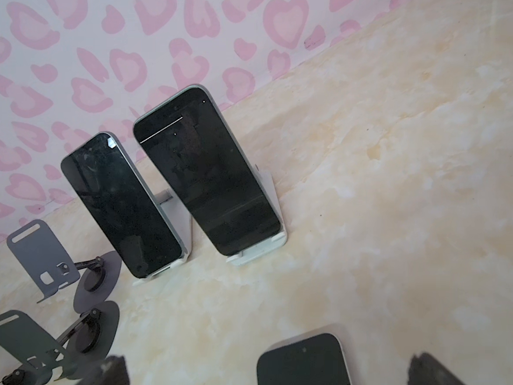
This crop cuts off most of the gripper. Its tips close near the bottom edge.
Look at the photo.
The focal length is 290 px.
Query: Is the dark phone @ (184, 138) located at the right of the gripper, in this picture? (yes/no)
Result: No.
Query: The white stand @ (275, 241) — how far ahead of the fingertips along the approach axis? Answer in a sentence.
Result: Along the gripper's pointing direction, the white stand @ (275, 241) lies ahead of the fingertips by 7.2 in.
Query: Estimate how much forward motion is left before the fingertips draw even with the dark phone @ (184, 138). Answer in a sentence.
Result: The approach depth from the fingertips to the dark phone @ (184, 138) is about 7.0 in.
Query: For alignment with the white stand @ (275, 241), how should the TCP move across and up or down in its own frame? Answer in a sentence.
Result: The sideways and vertical offset from the gripper's axis to the white stand @ (275, 241) is 0.3 in right and 2.9 in down.
